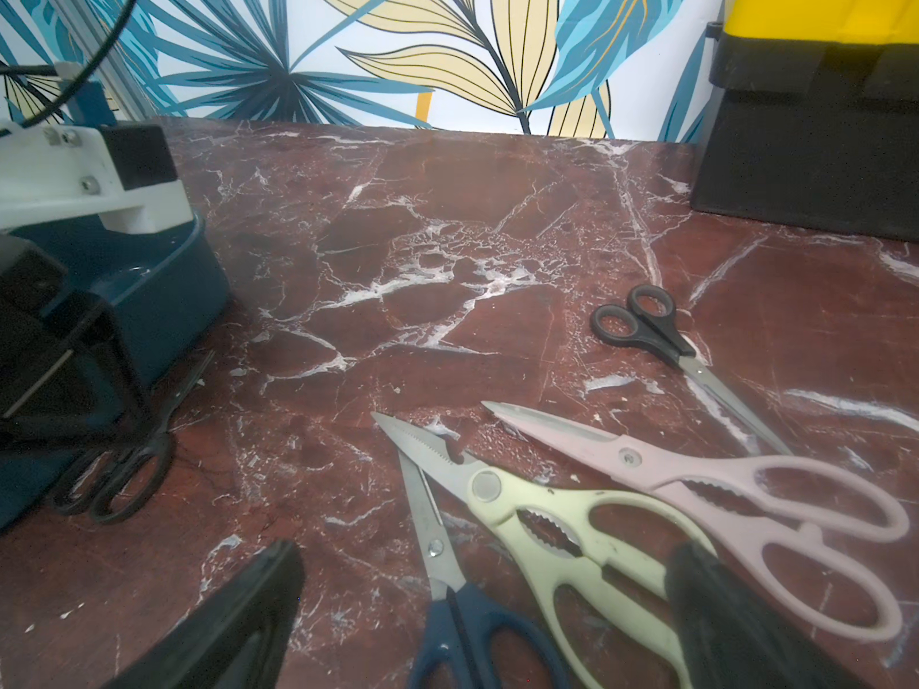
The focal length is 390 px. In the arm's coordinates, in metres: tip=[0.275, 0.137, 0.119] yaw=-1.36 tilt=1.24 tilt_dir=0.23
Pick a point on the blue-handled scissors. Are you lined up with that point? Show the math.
Blue-handled scissors: at (465, 618)
Where the gripper would land if lowered straight down: (498, 642)
Offset right in the image ≈ -0.014 m
Offset up in the image ≈ 0.007 m
Image right, in the arm's axes = (cos(yaw), sin(yaw)) = (cos(-1.36), sin(-1.36)) = (0.209, -0.978)
Image up, in the arm's axes = (-sin(yaw), cos(yaw)) = (0.978, 0.209)
Move = offset right × image right + offset up × image up = -0.014 × (0.209, -0.978) + 0.007 × (0.978, 0.209) = (0.004, 0.015) m
New position = tip + move = (0.275, 0.137) + (0.004, 0.015) = (0.279, 0.152) m
Distance to move = √(0.004² + 0.015²) = 0.016 m
Lined up (within 0.02 m)? 0.016 < 0.02, so yes
